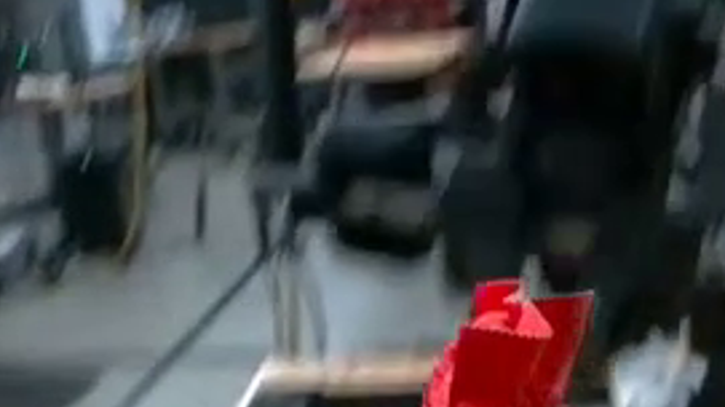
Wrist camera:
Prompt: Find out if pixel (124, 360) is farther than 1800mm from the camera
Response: yes

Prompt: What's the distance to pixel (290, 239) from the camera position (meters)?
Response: 1.135m

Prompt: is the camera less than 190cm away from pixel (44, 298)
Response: no

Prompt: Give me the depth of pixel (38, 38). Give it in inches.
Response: 174.9in

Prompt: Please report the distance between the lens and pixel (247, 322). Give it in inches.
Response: 133.6in

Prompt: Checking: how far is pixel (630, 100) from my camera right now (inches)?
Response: 10.9in

